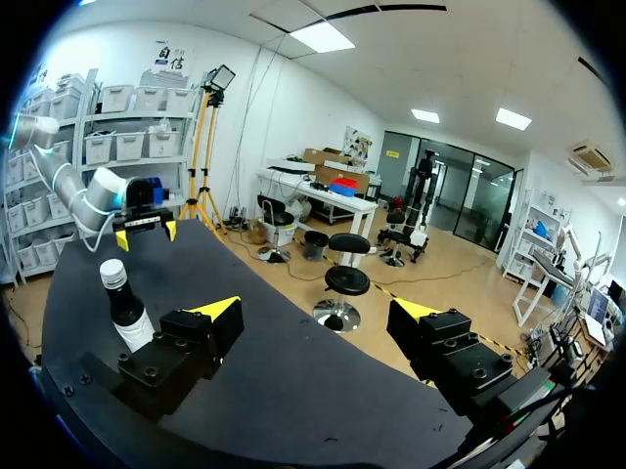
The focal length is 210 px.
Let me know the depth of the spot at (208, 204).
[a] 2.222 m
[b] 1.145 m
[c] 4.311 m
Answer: a
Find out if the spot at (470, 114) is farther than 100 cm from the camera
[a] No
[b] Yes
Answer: b
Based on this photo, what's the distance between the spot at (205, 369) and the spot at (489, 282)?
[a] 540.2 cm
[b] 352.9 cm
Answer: b
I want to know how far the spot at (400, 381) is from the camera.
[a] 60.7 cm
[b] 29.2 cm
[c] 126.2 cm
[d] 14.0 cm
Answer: b
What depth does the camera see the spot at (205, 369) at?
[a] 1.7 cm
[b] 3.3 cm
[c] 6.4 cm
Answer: c
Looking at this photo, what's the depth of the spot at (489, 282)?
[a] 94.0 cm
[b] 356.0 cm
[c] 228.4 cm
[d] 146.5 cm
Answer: c
